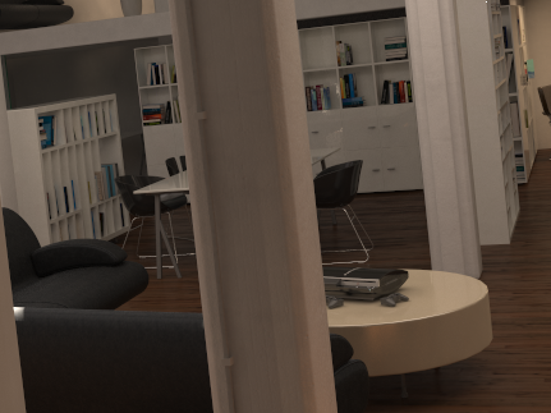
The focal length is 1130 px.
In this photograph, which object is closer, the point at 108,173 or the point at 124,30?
the point at 108,173

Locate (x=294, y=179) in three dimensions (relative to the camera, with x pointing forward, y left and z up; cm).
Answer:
(433, -7, 10)

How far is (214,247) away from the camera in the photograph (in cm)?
435

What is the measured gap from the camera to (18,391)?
391cm

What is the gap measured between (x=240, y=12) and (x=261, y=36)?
0.40ft

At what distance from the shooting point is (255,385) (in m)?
4.42

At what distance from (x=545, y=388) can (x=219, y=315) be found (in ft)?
11.8

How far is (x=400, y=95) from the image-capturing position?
53.7 feet

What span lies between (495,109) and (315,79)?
5415mm

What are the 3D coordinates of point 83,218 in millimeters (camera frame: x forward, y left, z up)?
(13462, 2289, -144)

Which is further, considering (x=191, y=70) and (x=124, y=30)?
(x=124, y=30)

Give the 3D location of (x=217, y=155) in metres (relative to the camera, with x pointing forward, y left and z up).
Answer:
(4.31, 0.22, 0.19)

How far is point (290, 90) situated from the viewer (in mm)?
4364

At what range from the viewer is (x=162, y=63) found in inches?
691

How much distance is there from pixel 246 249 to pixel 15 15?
16.2 metres

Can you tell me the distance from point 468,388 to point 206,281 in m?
3.54

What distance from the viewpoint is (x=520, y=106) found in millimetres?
16245

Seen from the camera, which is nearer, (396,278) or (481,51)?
(396,278)

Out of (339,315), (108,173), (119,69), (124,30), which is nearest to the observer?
(339,315)

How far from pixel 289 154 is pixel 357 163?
26.1 feet

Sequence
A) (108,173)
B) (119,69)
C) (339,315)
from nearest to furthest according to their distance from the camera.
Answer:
(339,315) → (108,173) → (119,69)

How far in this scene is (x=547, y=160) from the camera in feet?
61.3

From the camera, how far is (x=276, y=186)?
4.28 metres
